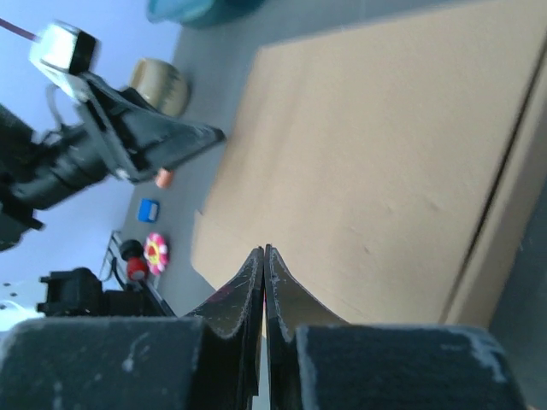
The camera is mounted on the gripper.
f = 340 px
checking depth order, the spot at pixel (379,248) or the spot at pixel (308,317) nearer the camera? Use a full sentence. In this photo, of the spot at pixel (379,248) and the spot at pixel (308,317), the one closer to the camera is the spot at pixel (308,317).
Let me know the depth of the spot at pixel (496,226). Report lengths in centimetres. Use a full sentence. The depth at the spot at pixel (496,226) is 15.2 centimeters.
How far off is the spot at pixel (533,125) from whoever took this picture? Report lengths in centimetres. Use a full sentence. The spot at pixel (533,125) appears at a camera distance of 15.0 centimeters.
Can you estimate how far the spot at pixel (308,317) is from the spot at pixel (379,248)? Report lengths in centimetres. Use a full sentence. A string stretched from the spot at pixel (379,248) to the spot at pixel (308,317) would measure 12.7 centimeters.
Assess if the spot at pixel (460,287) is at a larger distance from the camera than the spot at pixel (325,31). no
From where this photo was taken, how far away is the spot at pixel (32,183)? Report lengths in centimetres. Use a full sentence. The estimated depth of the spot at pixel (32,183) from the camera is 32.5 centimeters.
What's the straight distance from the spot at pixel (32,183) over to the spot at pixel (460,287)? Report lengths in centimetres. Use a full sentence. The segment joining the spot at pixel (32,183) and the spot at pixel (460,287) has a length of 37.1 centimeters.
